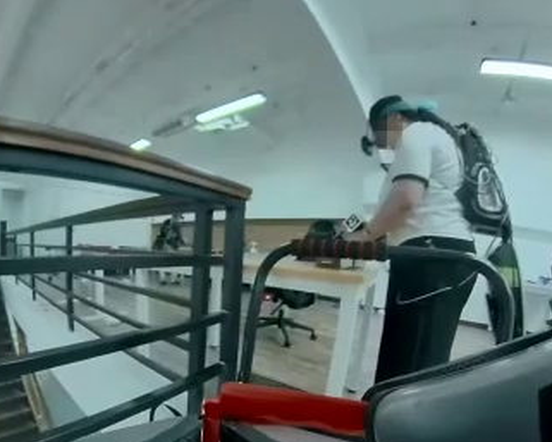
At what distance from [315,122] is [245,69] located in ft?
4.937

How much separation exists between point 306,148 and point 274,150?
2.073 feet

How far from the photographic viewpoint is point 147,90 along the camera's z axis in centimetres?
391.3

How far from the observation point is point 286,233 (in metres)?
4.830

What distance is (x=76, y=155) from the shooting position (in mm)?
377

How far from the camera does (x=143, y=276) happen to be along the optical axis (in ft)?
4.288

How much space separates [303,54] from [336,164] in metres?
1.793

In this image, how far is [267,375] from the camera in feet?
4.925

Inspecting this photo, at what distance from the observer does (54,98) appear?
360.5 cm

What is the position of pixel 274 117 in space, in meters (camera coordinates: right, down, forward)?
(0.013, -1.807, 4.677)

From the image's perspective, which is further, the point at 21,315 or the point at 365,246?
the point at 21,315

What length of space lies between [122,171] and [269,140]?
4.523 m

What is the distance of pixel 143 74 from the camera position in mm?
3572

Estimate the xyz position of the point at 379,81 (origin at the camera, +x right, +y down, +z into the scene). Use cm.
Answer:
(150.0, -199.3, 371.1)

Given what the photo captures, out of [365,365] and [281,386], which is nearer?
[281,386]

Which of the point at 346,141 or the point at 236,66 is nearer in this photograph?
the point at 236,66

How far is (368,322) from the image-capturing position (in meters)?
1.453
